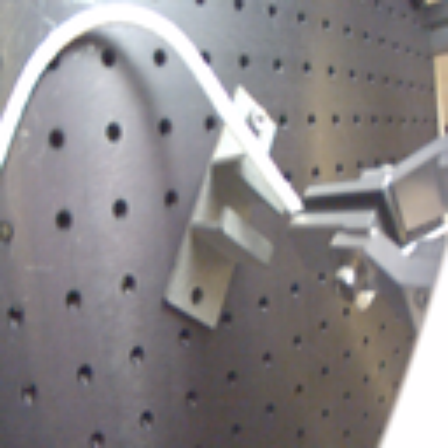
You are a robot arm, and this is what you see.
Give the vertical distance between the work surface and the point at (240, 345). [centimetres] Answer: 0.0cm
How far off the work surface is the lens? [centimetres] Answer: 14.8cm
